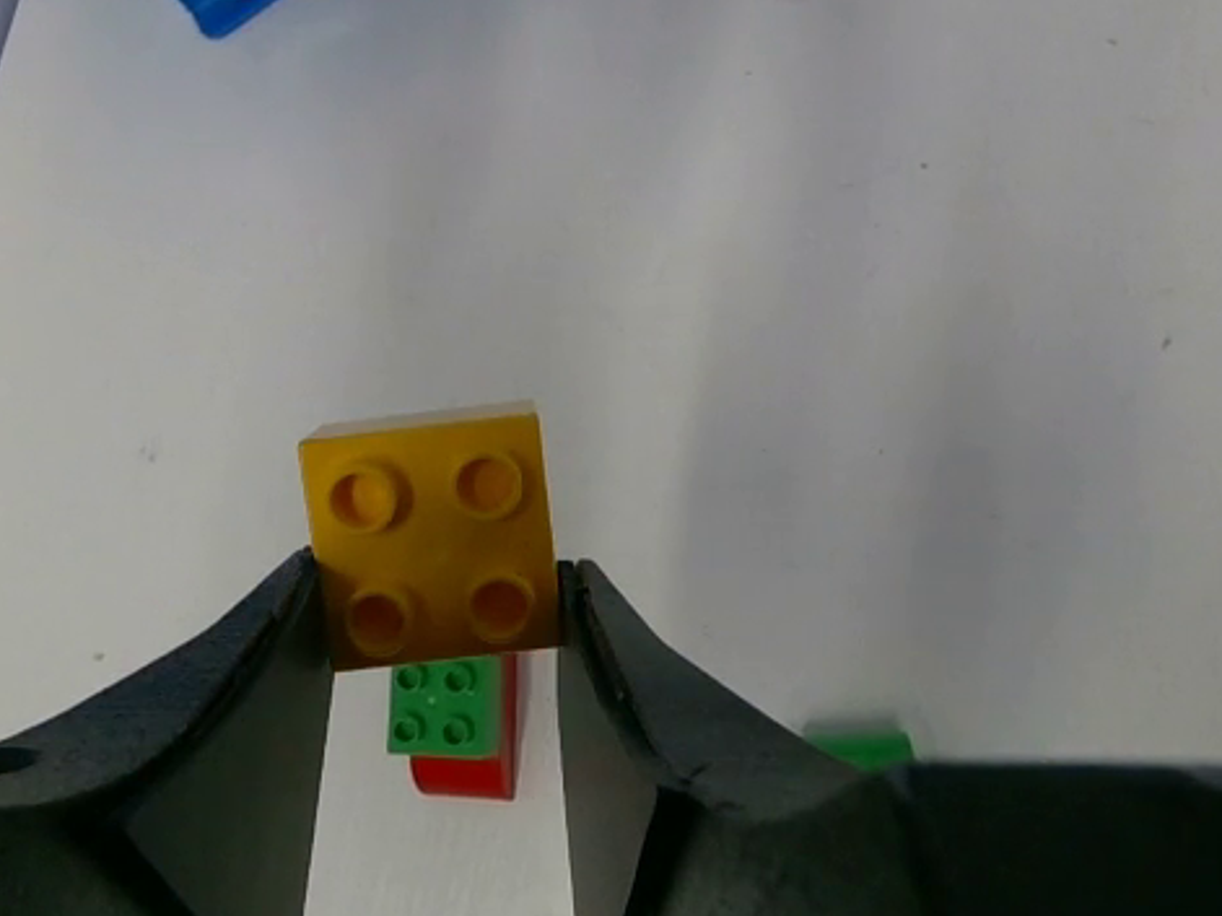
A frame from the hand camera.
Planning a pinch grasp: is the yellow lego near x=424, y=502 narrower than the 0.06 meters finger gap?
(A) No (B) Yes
B
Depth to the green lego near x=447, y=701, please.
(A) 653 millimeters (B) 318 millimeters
B
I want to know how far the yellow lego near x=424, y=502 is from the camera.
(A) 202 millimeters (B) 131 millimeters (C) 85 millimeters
B
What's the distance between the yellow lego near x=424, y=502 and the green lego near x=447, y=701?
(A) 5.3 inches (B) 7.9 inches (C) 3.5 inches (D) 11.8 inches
B
